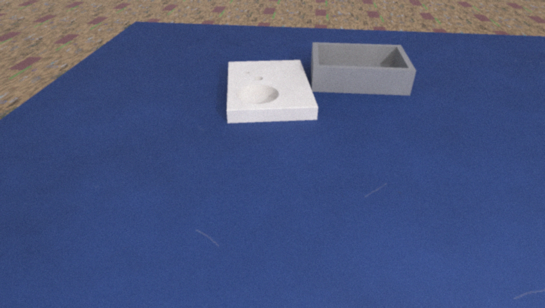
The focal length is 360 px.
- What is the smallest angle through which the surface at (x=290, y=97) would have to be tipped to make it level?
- approximately 0°
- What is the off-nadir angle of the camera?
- approximately 54°
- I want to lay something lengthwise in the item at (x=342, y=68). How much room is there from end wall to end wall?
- approximately 3 inches
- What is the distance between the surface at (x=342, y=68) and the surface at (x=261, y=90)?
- approximately 3 inches
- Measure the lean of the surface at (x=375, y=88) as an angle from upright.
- approximately 0°
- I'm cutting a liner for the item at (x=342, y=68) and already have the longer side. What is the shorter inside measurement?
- approximately 2 inches
